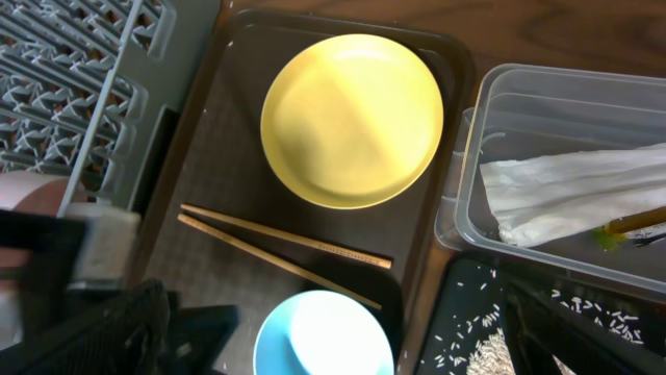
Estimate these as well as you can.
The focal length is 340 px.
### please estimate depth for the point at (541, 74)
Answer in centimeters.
23.4 centimeters, roughly.

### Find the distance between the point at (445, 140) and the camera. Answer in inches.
13.3 inches or so.

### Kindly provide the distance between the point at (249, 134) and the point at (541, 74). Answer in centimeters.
28.4 centimeters or so.

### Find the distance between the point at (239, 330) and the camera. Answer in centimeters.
Close to 34.6 centimeters.

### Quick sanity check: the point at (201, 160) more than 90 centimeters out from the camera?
Nope

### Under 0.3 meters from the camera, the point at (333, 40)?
Nope

